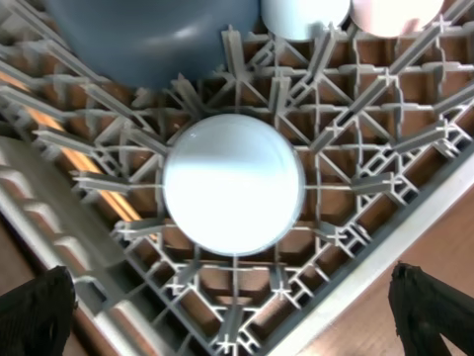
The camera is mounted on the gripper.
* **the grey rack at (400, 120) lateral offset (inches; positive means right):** 6.3
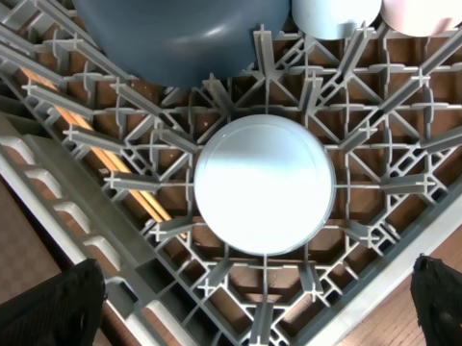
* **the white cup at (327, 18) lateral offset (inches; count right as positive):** 2.4
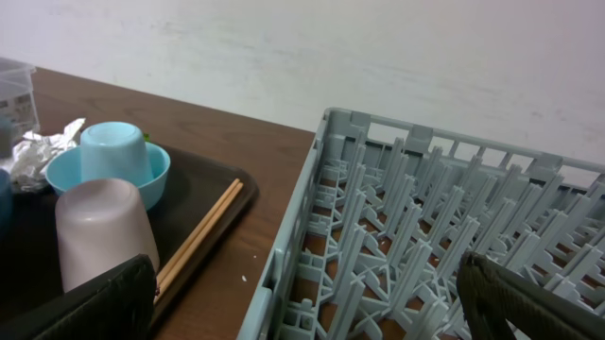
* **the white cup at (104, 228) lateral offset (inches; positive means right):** -5.4
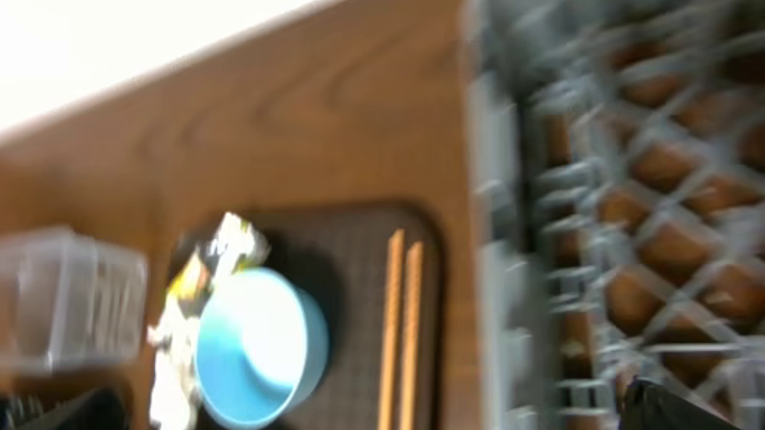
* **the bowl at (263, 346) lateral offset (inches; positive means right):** -3.5
